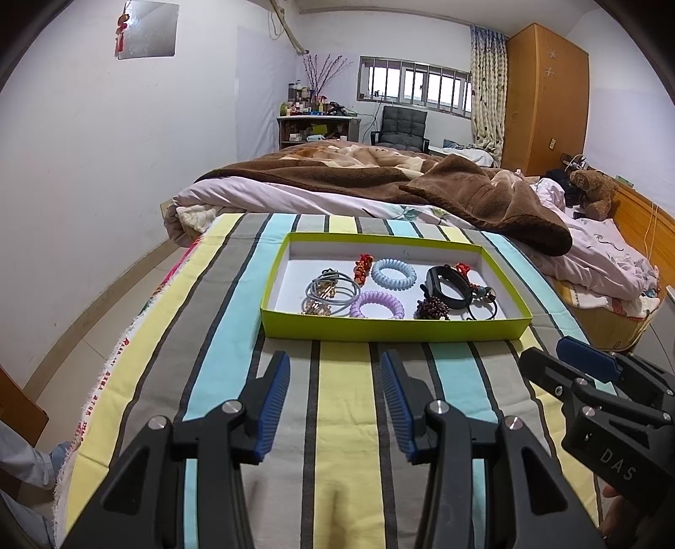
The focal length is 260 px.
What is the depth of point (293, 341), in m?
0.232
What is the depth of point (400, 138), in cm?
215.2
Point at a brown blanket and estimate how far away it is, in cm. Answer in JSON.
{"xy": [505, 206], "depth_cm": 57.4}
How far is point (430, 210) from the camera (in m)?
0.616
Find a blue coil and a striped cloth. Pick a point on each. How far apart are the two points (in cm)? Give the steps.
Blue coil: at (380, 279), depth ≈ 29.7 cm
Striped cloth: at (333, 483), depth ≈ 13.4 cm
Difference across the image ≈ 14.8 cm
Depth difference = 29.7 − 13.4 = 16.3 cm
Straight-line distance = √(difference across the image² + depth difference²) = √(14.8² + 16.3²) = 22.0 cm
